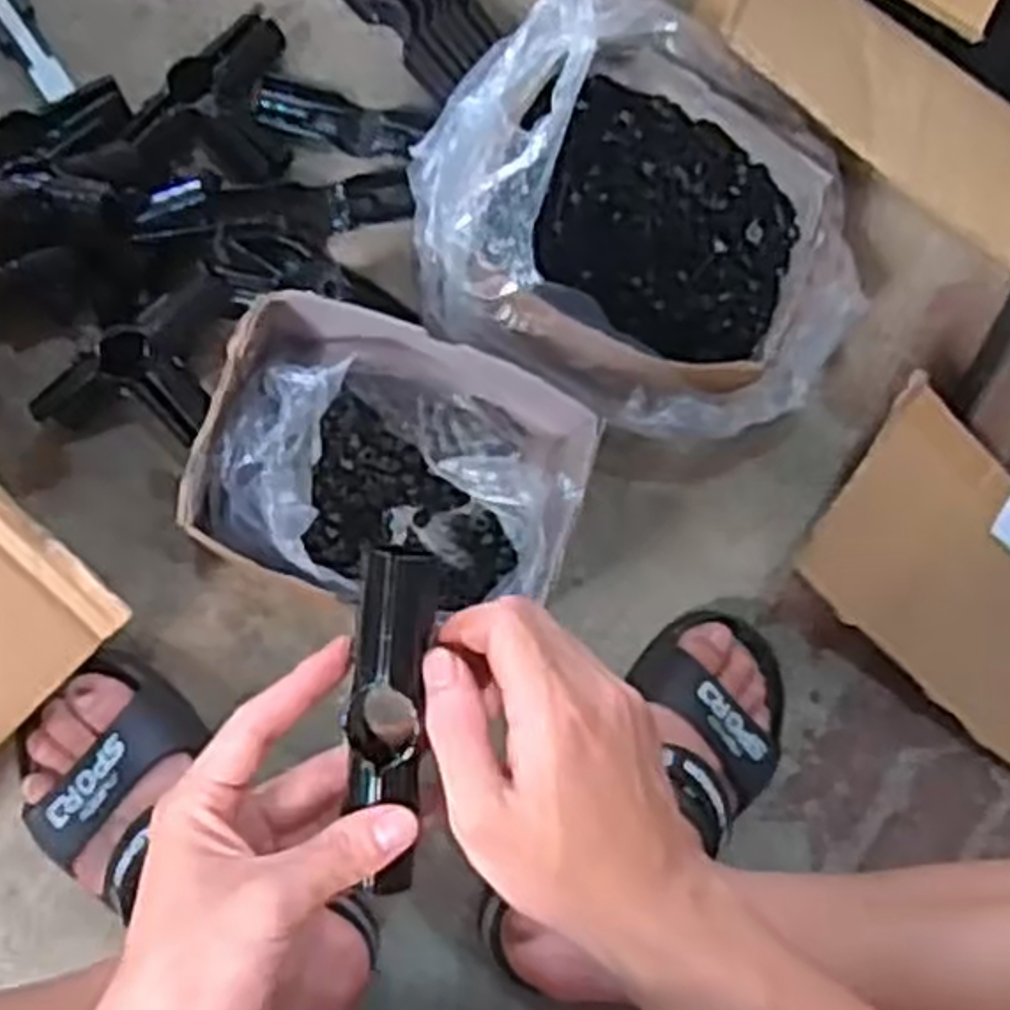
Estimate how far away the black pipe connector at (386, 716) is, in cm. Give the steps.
Endpoints: (412, 538), (377, 893)
Real size ≈ 13.7 cm
Size in the image = √((412 - 377)² + (893 - 538)²) = 357 px
Focal length ≈ 1200 px
Distance = focal length · real size / size in the image = 1200 · 13.7 / 357 = 46.1 cm
